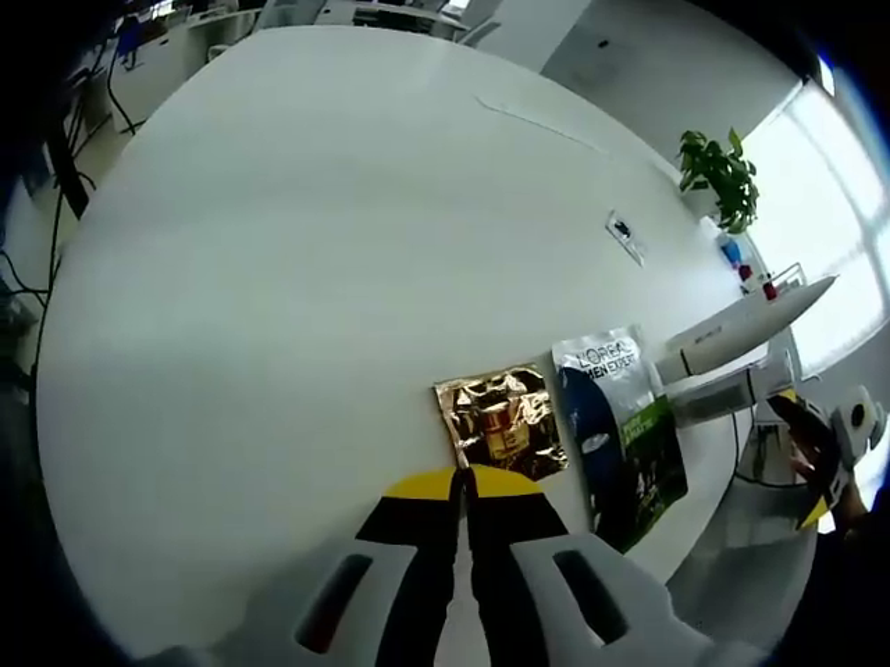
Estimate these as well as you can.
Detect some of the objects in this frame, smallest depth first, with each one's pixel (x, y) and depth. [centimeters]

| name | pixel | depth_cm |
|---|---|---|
| gold foil packet | [505, 418] | 14.1 |
| L'Oreal face mask pouch | [623, 432] | 16.1 |
| small white packet | [616, 224] | 28.8 |

